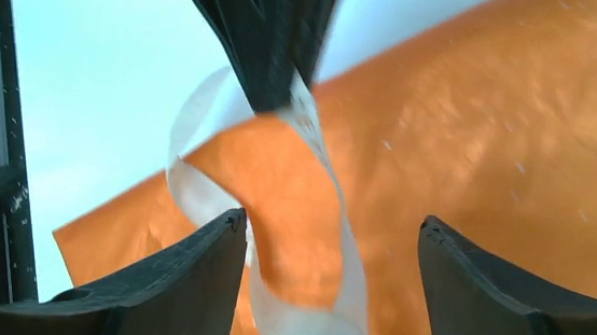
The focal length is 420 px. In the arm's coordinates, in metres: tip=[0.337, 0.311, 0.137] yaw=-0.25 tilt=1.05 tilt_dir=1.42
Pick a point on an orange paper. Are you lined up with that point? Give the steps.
Orange paper: at (522, 123)
Going straight down, the gripper lands at: (357, 229)
Error right in the picture: about 0.082 m
Error up in the picture: about 0.050 m
Picture right, in the arm's axes = (cos(yaw), sin(yaw)) = (cos(-0.25), sin(-0.25)) = (0.969, -0.247)
Picture up, in the arm's axes = (-sin(yaw), cos(yaw)) = (0.247, 0.969)
Move = error right * picture right + error up * picture up = 0.082 * (0.969, -0.247) + 0.050 * (0.247, 0.969) = (0.092, 0.028) m
New position = tip + move = (0.337, 0.311) + (0.092, 0.028) = (0.429, 0.339) m
Length of the move = sqrt(0.092^2 + 0.028^2) = 0.096 m
Lined up (within 0.02 m)? 0.096 >= 0.02, so no
